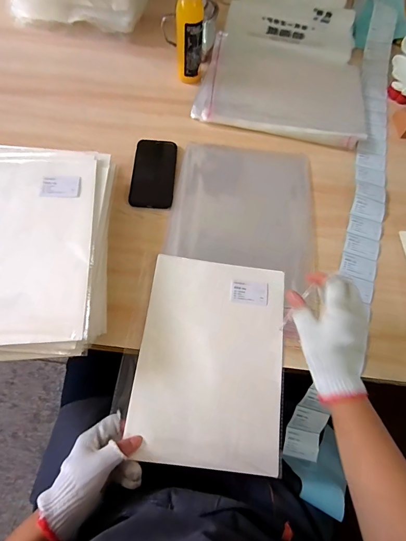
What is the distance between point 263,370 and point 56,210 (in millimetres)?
399

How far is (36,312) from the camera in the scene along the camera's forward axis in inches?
16.87

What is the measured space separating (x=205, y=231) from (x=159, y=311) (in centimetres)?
17.7

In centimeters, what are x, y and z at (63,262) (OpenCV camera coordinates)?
(-19.9, -1.1, 46.3)

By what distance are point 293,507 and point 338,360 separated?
241 mm

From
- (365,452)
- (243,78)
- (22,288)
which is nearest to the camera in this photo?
(365,452)

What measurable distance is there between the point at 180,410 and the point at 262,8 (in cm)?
94.6

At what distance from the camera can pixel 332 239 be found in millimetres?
591

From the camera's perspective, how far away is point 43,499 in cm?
36.1

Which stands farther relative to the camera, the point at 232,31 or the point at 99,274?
the point at 232,31

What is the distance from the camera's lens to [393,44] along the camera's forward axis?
0.84m

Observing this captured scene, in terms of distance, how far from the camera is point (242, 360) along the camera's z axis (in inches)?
19.34

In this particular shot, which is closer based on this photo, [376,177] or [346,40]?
[376,177]

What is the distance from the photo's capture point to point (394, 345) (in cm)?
53.7

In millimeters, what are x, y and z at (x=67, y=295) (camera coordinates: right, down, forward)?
(-183, 34, 439)

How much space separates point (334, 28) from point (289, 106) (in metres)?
0.30

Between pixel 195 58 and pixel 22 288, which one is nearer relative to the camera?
pixel 22 288

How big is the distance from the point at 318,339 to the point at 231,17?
2.701 ft

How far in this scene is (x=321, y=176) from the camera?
64.8 cm

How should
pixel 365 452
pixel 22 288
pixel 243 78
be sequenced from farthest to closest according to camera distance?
pixel 243 78, pixel 22 288, pixel 365 452

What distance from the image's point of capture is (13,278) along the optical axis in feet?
1.48

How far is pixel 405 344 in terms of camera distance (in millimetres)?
529

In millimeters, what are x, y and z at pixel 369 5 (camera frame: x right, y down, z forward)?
(429, -681, 832)
